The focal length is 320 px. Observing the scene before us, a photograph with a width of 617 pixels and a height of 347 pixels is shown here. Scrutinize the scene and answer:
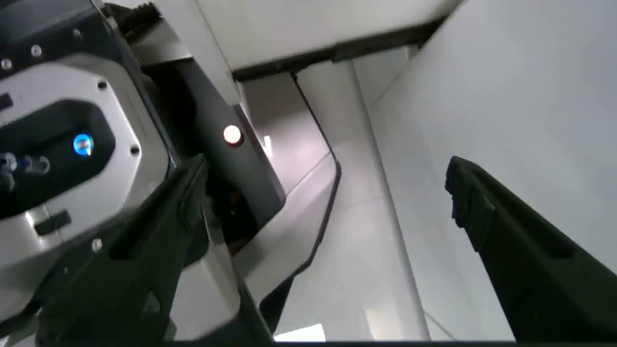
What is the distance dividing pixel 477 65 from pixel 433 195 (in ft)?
0.62

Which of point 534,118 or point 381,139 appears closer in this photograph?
point 534,118

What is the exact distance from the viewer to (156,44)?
42.1 centimetres

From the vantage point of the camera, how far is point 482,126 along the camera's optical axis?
28.4cm

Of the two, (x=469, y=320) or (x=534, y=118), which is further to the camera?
(x=469, y=320)

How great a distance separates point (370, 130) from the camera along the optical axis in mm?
628

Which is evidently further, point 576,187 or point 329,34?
point 329,34

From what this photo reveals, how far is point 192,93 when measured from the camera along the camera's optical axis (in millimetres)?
427

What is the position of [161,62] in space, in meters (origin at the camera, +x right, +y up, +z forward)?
(-0.196, 0.151, 0.422)

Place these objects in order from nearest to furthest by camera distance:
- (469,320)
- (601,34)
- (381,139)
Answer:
(601,34)
(469,320)
(381,139)

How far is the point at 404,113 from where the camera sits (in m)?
0.45

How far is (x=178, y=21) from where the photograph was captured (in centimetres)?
21.1

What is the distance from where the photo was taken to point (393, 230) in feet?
2.06

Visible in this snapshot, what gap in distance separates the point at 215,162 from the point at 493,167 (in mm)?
328

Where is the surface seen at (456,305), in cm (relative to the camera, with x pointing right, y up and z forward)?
(19.7, -17.2, 41.0)

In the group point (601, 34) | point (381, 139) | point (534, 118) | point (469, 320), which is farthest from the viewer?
point (381, 139)

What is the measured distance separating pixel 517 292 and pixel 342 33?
0.27m

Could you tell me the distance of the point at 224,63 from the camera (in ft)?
0.91

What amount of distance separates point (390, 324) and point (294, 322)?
19.7 cm

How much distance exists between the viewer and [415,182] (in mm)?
466

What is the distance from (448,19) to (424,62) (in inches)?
2.71

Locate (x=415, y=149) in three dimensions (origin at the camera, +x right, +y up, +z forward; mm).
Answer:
(153, 34, 439)

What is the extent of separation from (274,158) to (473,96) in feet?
0.84
